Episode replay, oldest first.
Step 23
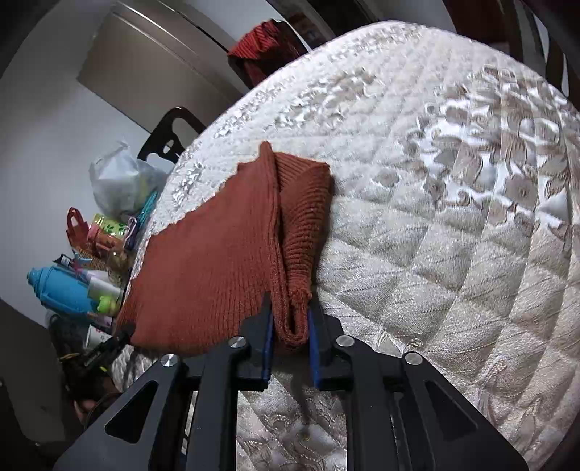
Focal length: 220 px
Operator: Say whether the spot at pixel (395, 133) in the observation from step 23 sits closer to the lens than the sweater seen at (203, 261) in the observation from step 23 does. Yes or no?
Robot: yes
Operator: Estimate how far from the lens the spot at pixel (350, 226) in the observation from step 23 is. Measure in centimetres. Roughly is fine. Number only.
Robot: 13
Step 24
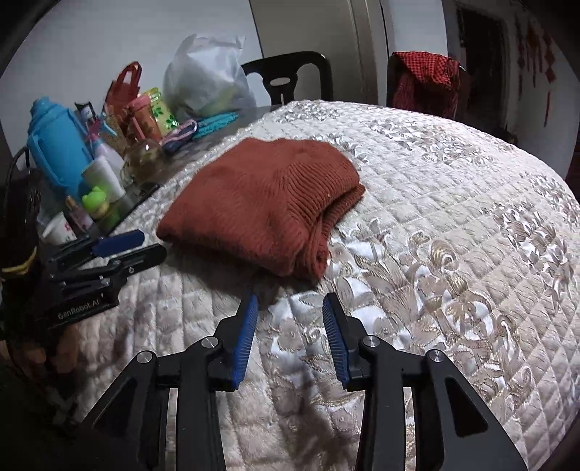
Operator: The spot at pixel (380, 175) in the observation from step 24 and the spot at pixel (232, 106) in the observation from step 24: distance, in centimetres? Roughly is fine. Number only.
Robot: 66
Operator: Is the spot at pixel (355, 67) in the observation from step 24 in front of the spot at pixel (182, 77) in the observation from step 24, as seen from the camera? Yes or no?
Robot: no
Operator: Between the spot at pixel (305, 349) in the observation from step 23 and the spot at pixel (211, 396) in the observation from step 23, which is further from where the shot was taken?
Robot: spot at pixel (305, 349) in the observation from step 23
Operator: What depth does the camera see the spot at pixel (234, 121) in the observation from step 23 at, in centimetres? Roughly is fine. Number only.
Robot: 46
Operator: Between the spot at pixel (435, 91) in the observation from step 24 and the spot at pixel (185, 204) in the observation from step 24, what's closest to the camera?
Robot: spot at pixel (185, 204) in the observation from step 24
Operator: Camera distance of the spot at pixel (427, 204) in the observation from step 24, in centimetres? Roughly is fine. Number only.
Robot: 21
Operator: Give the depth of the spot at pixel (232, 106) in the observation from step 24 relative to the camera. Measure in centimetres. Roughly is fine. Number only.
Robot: 68
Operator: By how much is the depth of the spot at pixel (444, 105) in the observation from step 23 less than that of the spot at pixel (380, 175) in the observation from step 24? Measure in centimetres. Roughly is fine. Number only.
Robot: 14
